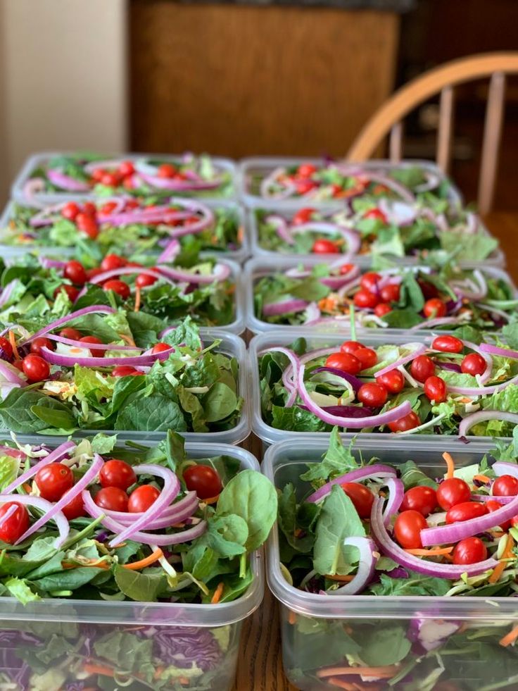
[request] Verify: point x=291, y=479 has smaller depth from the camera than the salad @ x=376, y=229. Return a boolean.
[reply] true
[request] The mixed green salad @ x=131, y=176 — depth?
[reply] 1264 mm
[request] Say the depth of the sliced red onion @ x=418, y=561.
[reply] 763 mm
